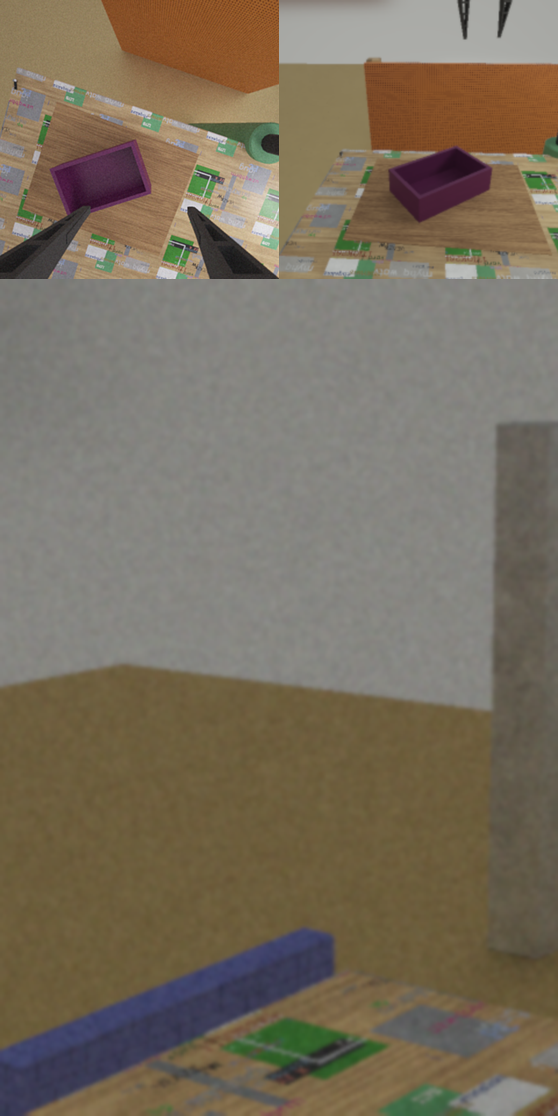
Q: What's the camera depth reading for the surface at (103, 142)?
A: 40.6cm
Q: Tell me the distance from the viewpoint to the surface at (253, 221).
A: 39.7cm
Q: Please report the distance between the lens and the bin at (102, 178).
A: 41.1cm
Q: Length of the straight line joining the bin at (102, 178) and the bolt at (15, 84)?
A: 27.3cm
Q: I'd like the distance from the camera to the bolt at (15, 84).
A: 40.4cm
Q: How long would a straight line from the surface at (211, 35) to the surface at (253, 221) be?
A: 61.4cm
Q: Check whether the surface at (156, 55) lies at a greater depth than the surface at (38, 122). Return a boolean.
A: true
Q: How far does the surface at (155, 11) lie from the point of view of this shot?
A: 61.9cm
